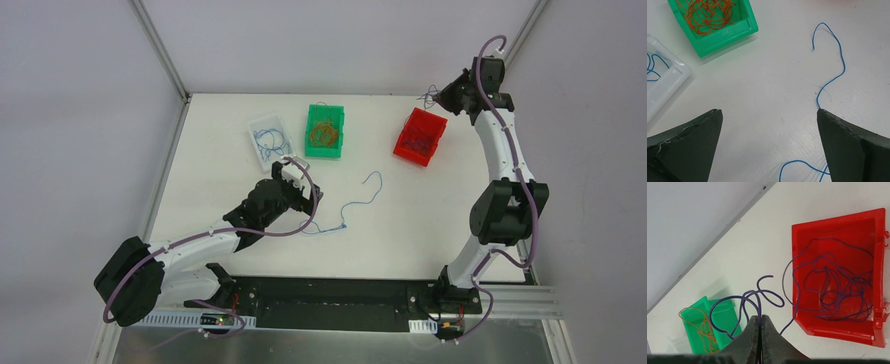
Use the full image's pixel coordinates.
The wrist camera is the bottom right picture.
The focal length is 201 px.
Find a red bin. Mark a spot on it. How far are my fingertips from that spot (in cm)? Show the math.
Where the fingertips would meet: at (761, 319), depth ~ 14.9 cm
Red bin: at (879, 274), depth ~ 23.2 cm
Forward = object depth - fingertip depth = 23.2 - 14.9 = 8.3 cm
Right of the fingertips ~ 13.7 cm
Down from the fingertips ~ -4.1 cm
Straight-line distance = sqrt(forward**2 + right**2 + down**2) = sqrt(8.3**2 + 13.7**2 + (-4.1)**2) = 16.5 cm
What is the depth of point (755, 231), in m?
0.432
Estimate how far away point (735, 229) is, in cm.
46.7
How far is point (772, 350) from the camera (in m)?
0.081
